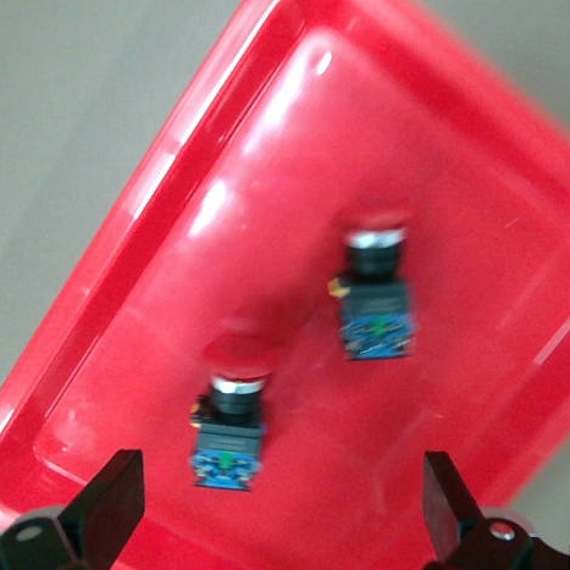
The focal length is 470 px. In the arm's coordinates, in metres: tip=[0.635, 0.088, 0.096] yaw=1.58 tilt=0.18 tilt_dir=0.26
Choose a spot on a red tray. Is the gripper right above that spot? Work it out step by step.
Red tray: pixel (333, 100)
Going straight down, the gripper lands at: (287, 345)
Offset right in the picture: about 0.027 m
Offset up in the picture: about 0.129 m
Picture right, in the arm's axes = (cos(yaw), sin(yaw)) = (cos(1.58), sin(1.58)) = (-0.009, 1.000)
Picture up, in the arm's axes = (-sin(yaw), cos(yaw)) = (-1.000, -0.009)
Move = offset right * picture right + offset up * picture up = 0.027 * (-0.009, 1.000) + 0.129 * (-1.000, -0.009) = (-0.129, 0.026) m
Goal = tip + move = (0.635, 0.088) + (-0.129, 0.026) = (0.506, 0.114) m
Length of the move = sqrt((-0.129)^2 + 0.026^2) = 0.132 m
Lined up (within 0.02 m)? 0.132 >= 0.02, so no
